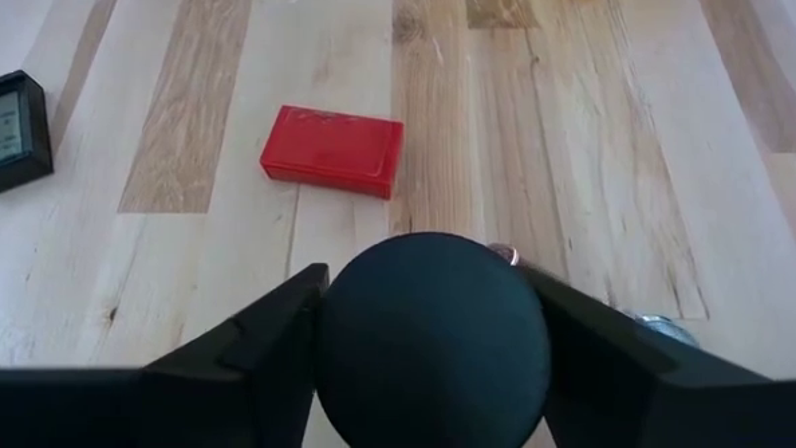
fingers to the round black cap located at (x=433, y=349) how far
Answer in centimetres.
3.0 cm, roughly.
